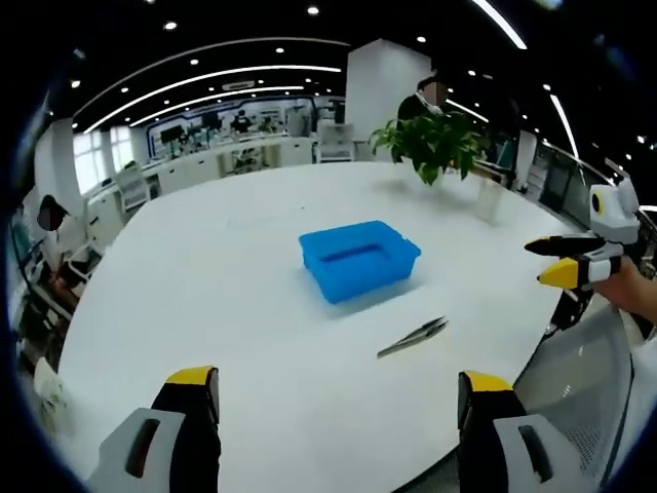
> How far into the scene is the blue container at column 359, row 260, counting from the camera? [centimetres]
roughly 39.1 centimetres
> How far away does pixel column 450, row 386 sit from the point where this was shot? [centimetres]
roughly 20.8 centimetres
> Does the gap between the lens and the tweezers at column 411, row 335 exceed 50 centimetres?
no
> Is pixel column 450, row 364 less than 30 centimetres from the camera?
yes
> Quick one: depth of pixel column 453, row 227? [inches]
roughly 21.2 inches
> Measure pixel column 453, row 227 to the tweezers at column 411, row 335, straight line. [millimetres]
roughly 401 millimetres
